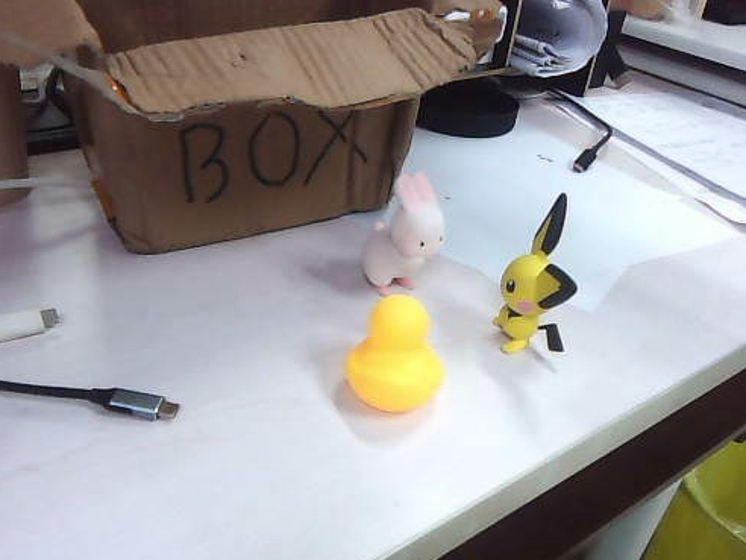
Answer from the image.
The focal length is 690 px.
The true width of the duck @ column 393, row 371 is 4 cm.
The Euclidean distance from the box @ column 249, row 100 to the duck @ column 393, row 371 measures 13 cm.
